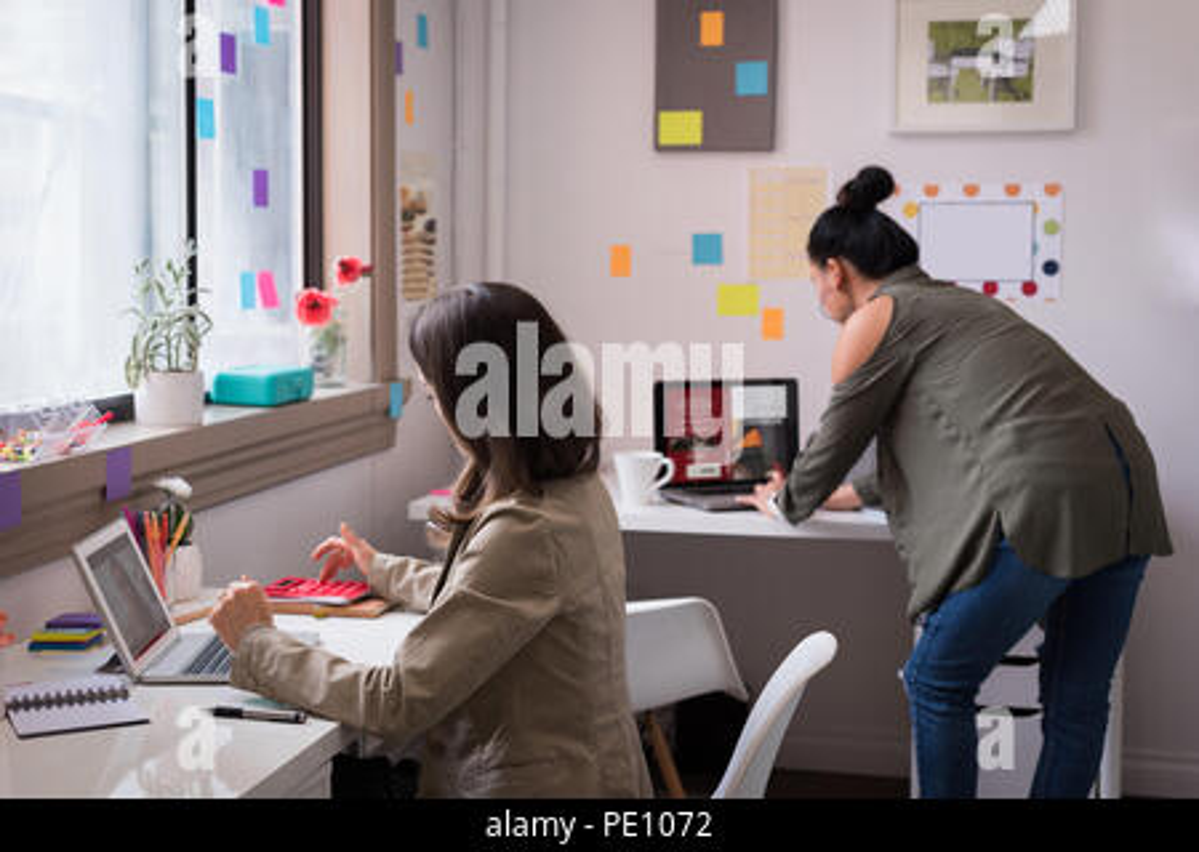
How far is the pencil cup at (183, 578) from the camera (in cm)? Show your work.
Edge pixels: (183, 545), (186, 601)
Real size: about 8.6 cm
Size in pixels = sqrt((186 - 183)^2 + (601 - 545)^2) = 56 px
Focal length: about 1370 px
Distance from the camera = focal length * real size / size in pixels = 1370 * 8.6 / 56 = 210.4 cm
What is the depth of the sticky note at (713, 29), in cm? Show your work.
Edge pixels: (711, 10), (711, 47)
Real size: about 9.2 cm
Size in pixels = 47 - 10 = 37 px
Distance from the camera = focal length * real size / size in pixels = 1370 * 9.2 / 37 = 340.6 cm
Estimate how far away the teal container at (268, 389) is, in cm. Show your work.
Edge pixels: (210, 388), (314, 386)
Real size: about 19.3 cm
Size in pixels = sqrt((314 - 210)^2 + (388 - 386)^2) = 104 px
Distance from the camera = focal length * real size / size in pixels = 1370 * 19.3 / 104 = 254.2 cm
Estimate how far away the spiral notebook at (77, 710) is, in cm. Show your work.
Edge pixels: (3, 715), (136, 698)
Real size: about 15.2 cm
Size in pixels = sqrt((136 - 3)^2 + (715 - 698)^2) = 134 px
Distance from the camera = focal length * real size / size in pixels = 1370 * 15.2 / 134 = 155.4 cm
